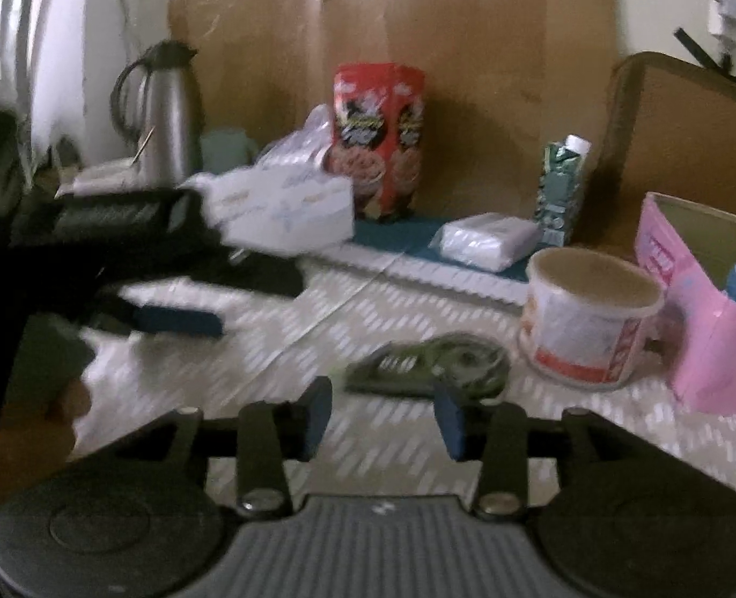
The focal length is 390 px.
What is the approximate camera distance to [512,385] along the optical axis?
19.9 centimetres

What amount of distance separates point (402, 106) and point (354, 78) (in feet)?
0.211

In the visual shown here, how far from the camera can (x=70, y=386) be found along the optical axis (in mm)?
127

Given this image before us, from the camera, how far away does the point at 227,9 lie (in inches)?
20.63

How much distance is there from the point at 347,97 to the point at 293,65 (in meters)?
0.205

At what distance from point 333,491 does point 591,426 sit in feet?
0.353

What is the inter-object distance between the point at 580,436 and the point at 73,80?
954 mm

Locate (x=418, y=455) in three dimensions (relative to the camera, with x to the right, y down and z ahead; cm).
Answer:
(2.2, 6.8, 16.3)

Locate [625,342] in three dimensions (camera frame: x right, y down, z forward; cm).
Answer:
(13.4, 2.3, 17.6)

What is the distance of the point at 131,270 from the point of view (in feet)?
0.371

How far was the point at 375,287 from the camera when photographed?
0.301 m

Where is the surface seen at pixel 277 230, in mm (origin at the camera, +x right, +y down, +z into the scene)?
(-76, -57, 326)

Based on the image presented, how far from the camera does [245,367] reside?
8.45 inches

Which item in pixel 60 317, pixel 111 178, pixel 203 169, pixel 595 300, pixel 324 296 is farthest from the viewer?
pixel 203 169

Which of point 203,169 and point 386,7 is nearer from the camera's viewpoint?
point 386,7

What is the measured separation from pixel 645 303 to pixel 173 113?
0.640 m

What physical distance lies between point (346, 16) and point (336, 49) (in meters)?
0.054

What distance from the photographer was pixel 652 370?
0.657 feet

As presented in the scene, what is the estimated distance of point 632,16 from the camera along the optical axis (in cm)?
31.1

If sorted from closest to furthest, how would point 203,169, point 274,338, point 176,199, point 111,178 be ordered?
point 176,199 < point 274,338 < point 111,178 < point 203,169

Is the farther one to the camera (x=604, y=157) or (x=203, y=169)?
(x=203, y=169)

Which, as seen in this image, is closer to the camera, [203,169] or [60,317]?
[60,317]

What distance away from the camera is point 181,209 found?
9.9 centimetres
